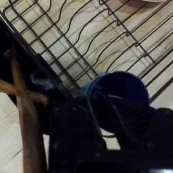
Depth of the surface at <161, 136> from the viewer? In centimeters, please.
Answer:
About 14 cm.
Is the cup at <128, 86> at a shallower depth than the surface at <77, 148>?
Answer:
No
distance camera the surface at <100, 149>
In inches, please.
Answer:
Around 5 in.
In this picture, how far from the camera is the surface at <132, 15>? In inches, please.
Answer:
About 15 in.
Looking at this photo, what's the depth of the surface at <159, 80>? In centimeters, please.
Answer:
About 40 cm from the camera.
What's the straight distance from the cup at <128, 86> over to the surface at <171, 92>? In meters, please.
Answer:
Around 0.20 m.
